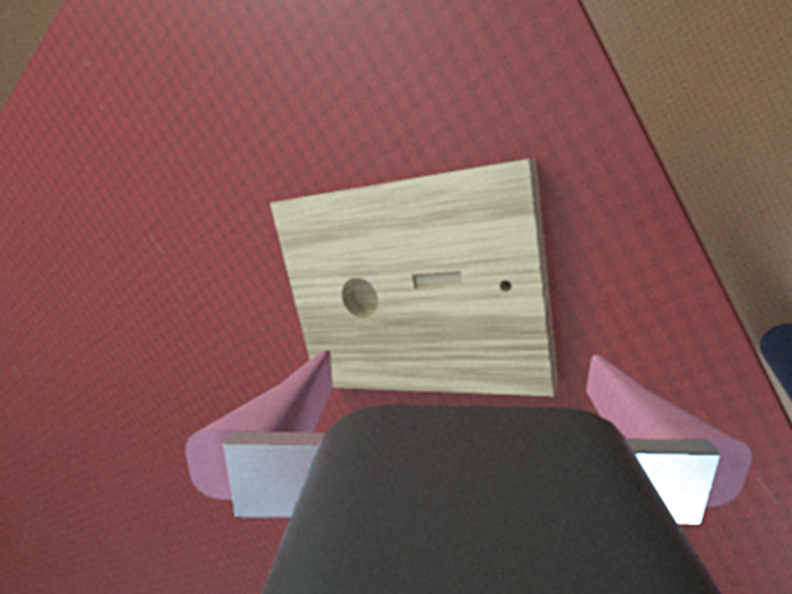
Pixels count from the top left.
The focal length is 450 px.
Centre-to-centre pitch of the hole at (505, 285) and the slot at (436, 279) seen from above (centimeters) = 4.3
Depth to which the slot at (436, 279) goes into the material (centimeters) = 0.4
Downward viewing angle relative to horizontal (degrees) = 57
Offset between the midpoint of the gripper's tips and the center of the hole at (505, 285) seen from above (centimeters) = 1.0
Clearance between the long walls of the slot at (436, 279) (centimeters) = 1.0
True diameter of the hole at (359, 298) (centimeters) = 2.8
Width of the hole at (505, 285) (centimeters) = 0.7
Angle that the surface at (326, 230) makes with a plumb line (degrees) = 90
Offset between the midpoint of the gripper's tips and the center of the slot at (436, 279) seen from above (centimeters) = 5.3
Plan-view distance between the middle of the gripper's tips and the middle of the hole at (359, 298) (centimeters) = 11.0
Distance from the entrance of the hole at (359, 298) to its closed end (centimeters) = 1.4
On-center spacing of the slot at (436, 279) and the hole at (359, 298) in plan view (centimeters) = 5.9
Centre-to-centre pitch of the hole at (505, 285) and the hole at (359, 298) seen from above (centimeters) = 10.1
